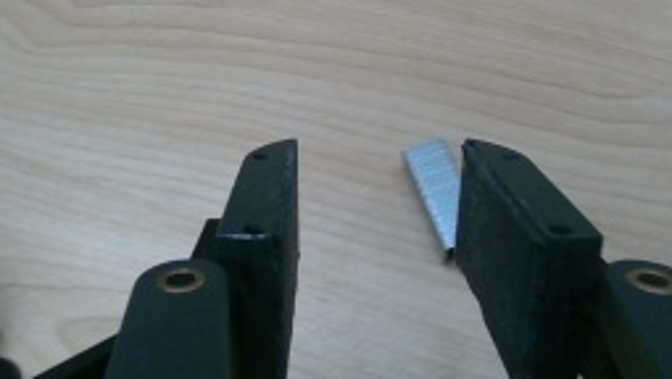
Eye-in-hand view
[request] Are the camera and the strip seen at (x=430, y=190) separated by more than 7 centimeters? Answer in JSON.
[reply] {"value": true}
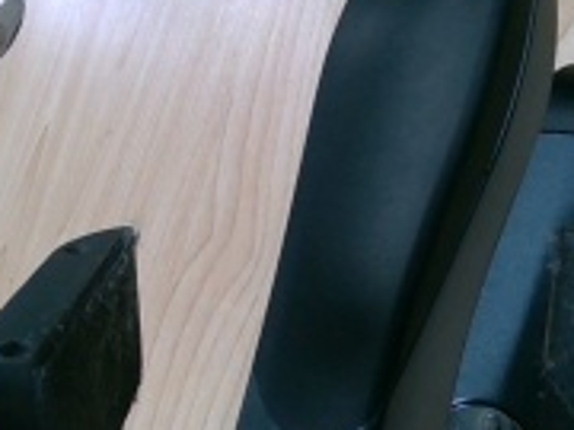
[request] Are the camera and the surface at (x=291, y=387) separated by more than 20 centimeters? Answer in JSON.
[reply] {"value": false}
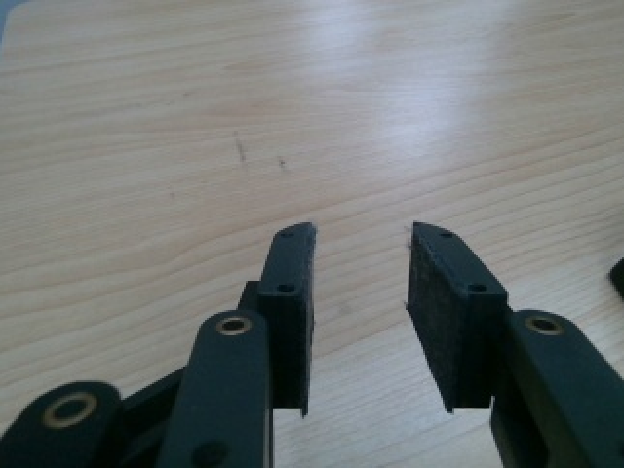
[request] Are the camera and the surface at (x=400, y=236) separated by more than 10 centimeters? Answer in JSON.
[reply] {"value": true}
